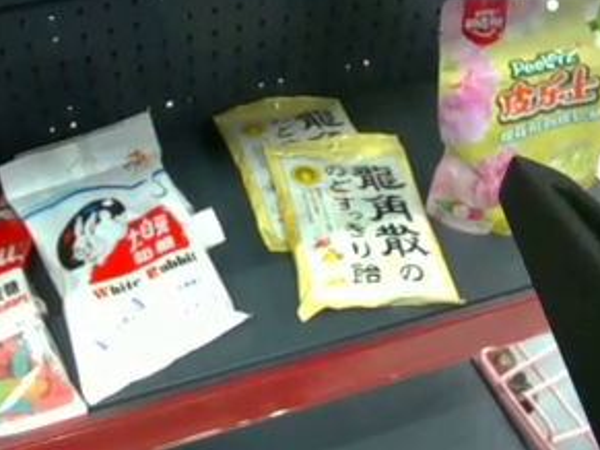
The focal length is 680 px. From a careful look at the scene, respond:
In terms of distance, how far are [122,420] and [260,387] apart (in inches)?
4.27

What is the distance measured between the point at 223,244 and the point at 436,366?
0.20 metres

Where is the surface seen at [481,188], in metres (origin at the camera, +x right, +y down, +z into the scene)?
(0.148, -0.030, 0.597)

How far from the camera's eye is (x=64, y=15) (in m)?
0.56

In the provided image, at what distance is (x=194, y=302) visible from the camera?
0.52 meters

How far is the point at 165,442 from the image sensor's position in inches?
20.14

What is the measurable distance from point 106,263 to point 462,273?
29.9cm

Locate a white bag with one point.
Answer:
[124,248]

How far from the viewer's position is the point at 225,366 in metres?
0.51

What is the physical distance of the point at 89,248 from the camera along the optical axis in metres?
0.52

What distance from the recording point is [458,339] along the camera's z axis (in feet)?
1.94

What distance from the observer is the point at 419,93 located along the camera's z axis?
758 mm

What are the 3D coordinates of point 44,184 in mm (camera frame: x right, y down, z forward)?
(-220, -34, 551)

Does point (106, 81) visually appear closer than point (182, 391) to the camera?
No

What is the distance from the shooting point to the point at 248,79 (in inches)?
27.07

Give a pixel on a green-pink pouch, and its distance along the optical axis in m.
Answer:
[547, 104], 0.566 m

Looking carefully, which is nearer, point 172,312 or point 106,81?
point 172,312

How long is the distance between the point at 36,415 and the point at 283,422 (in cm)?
48.4
